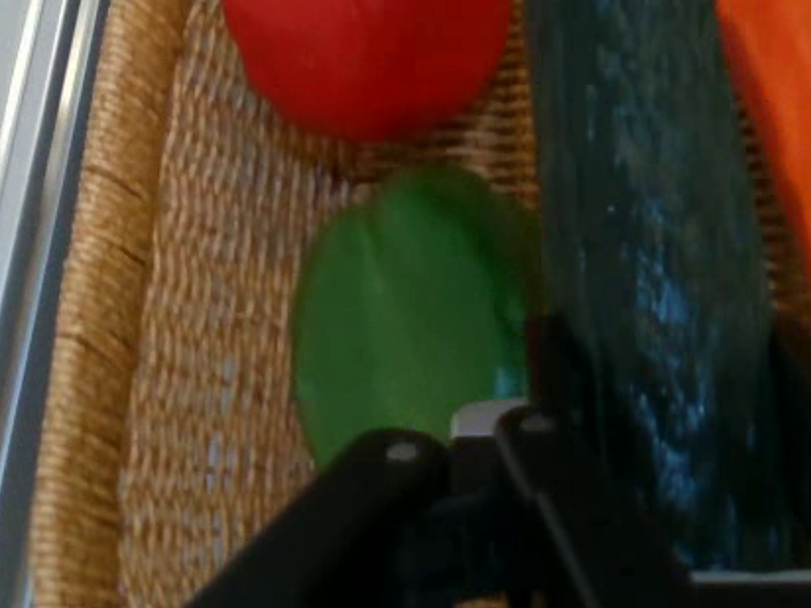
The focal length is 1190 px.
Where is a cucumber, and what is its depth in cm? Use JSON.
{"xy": [650, 223], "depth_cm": 16.5}
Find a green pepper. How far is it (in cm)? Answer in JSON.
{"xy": [418, 296], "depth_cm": 26.7}
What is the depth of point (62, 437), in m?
0.28
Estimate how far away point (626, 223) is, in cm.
16.5
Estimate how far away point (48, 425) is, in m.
0.28
